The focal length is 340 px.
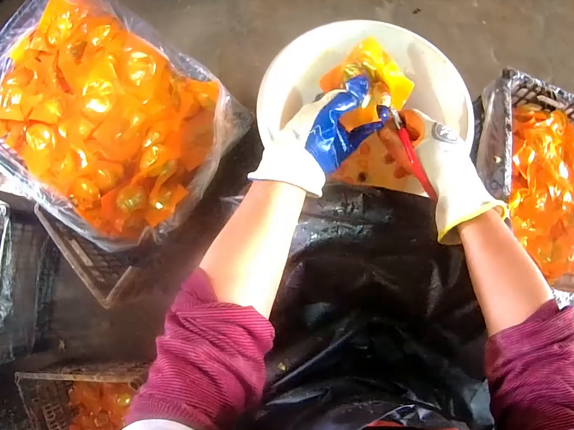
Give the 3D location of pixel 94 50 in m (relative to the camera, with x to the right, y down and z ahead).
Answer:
(-0.314, -0.272, 0.445)

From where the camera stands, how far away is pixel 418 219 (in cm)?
38.5

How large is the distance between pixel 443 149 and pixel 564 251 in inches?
19.52

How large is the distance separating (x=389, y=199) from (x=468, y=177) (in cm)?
10.8

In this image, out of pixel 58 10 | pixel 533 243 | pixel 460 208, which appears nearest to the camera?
pixel 460 208

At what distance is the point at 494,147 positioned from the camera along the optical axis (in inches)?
22.43

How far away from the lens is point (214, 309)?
0.26m

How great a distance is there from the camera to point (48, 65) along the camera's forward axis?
0.42 metres

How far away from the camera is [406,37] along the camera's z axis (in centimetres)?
46.6

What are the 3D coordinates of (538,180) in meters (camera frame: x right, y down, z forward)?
(0.494, -0.079, 0.540)

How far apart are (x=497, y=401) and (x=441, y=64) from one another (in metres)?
0.47

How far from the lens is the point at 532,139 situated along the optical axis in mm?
542

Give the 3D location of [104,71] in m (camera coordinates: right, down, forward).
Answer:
(-0.296, -0.235, 0.460)

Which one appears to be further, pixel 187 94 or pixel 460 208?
pixel 187 94

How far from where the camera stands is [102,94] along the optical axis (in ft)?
1.52

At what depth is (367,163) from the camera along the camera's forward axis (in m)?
0.78

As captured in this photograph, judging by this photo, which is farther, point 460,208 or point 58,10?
point 58,10

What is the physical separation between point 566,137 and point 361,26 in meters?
0.53

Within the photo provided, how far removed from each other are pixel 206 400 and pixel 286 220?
18.6 cm

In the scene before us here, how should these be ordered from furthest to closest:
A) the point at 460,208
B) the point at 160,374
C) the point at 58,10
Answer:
the point at 58,10 → the point at 460,208 → the point at 160,374

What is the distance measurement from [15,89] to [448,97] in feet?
2.28

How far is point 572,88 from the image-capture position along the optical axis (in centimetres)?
72.9

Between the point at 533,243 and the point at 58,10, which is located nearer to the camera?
the point at 58,10
